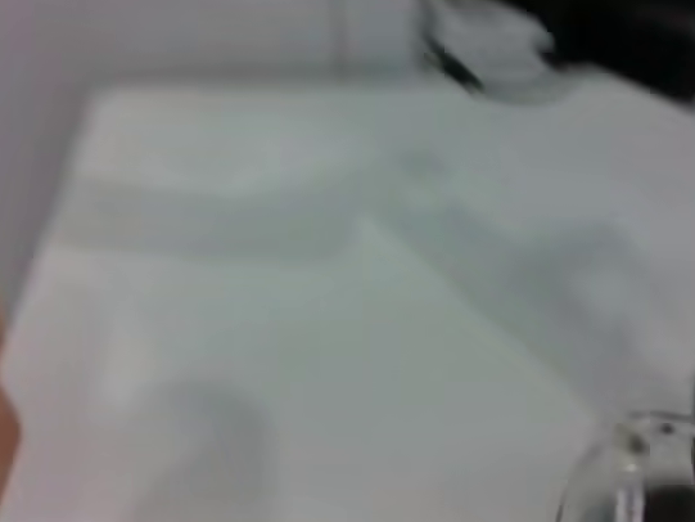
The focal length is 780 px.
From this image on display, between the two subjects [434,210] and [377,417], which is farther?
[434,210]

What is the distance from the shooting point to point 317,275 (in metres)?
0.52

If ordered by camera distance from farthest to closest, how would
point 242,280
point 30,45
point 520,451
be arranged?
point 30,45, point 242,280, point 520,451

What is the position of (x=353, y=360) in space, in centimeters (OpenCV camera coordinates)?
(0.4, 5.8, 45.2)

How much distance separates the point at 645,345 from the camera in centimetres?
48.5

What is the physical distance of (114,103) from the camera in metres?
0.73

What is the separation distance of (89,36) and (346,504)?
51.3cm

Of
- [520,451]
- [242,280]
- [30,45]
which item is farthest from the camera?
[30,45]

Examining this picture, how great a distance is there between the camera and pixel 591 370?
460 millimetres

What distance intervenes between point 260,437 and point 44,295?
0.18m

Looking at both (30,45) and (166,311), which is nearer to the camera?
(166,311)

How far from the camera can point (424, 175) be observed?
0.66 metres

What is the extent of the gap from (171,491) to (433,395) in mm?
151

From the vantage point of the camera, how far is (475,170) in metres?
0.67

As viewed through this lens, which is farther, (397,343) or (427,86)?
(427,86)

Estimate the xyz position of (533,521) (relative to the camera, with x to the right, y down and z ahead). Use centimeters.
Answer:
(8.7, 12.2, 36.0)

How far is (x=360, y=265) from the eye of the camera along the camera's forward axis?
538mm

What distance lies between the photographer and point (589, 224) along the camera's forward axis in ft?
1.99

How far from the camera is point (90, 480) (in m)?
0.36

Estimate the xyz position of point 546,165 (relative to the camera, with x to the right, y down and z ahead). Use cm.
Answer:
(17.5, -8.4, 68.4)

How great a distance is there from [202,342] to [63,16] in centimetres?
38.3

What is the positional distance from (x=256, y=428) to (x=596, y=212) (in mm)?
358

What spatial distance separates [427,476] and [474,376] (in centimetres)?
8.8
